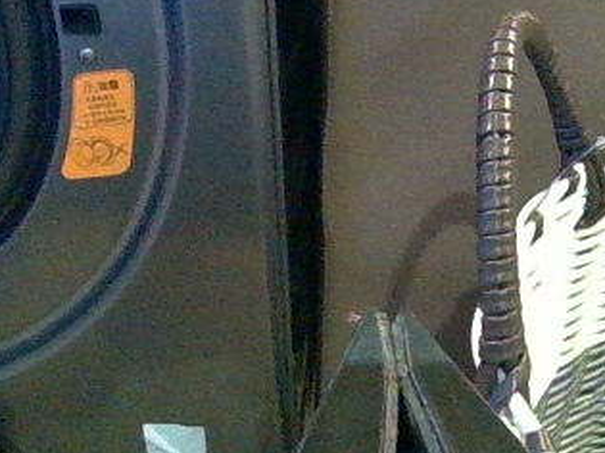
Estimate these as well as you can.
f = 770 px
Distance of the surface at (458, 79) relative to the surface at (396, 48)? Tell me briefly.
Around 35 millimetres.
Distance of the surface at (179, 114) relative to the surface at (337, 148)? Tell me briefly.
Around 87 millimetres.
Distance of the surface at (394, 265) relative to the surface at (83, 62)? Tell me briefly.
Around 210 millimetres.
Which one is less deep in the scene, the surface at (335, 323) or the surface at (337, 148)? Tell me briefly.
It's the surface at (337, 148).
For this image, determine the depth of the surface at (83, 62). Tell me briefly.
Estimated at 368 millimetres.
Camera-to-surface at (394, 265) range? Tell me briefly.
It's about 455 millimetres away.
